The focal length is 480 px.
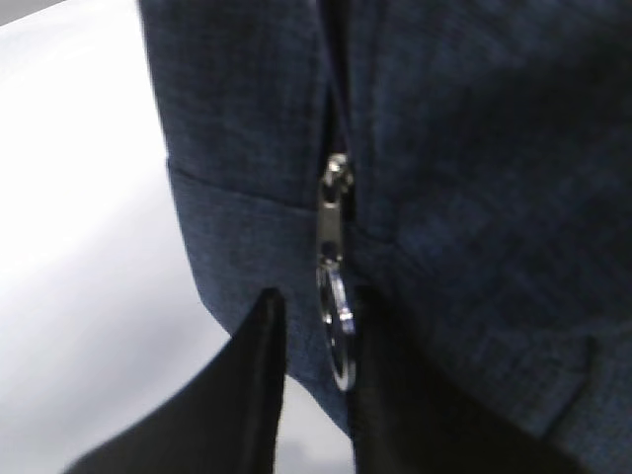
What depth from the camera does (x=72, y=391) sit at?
0.641 feet

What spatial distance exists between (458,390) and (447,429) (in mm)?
12

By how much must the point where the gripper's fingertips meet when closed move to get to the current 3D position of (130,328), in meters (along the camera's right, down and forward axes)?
(-0.081, 0.023, 0.093)

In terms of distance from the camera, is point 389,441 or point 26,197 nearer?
point 389,441

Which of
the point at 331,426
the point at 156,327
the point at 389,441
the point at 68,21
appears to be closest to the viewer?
the point at 389,441

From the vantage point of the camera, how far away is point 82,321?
222 millimetres

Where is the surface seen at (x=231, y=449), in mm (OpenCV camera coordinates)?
(-11, 28, 60)

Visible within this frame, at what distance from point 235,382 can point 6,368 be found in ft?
0.599

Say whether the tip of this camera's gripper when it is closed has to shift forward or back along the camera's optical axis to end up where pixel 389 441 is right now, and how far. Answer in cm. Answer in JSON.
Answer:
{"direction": "back", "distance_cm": 5.4}

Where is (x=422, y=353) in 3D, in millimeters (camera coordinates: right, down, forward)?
(19, 24, 88)

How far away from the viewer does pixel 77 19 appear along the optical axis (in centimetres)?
57.8

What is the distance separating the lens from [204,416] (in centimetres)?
6.8

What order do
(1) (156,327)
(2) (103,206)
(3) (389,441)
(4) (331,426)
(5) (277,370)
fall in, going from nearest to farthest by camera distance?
1. (3) (389,441)
2. (5) (277,370)
3. (4) (331,426)
4. (1) (156,327)
5. (2) (103,206)

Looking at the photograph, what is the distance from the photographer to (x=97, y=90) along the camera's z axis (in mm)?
411

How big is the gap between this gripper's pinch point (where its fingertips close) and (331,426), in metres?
0.065

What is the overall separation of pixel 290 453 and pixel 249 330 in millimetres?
89

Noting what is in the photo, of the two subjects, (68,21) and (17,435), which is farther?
(68,21)

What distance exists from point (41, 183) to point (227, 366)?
289mm

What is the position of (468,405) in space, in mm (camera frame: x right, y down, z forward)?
(22, 27, 72)

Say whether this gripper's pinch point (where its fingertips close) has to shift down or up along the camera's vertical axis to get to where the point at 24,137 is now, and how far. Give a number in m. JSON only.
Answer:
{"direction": "up", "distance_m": 0.087}

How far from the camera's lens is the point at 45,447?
7.05 inches

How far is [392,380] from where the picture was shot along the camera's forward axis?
0.078 meters

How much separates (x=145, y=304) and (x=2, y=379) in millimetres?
64

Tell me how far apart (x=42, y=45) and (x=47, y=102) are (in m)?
0.157

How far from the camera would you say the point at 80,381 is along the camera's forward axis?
0.198 metres

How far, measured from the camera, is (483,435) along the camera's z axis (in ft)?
0.207
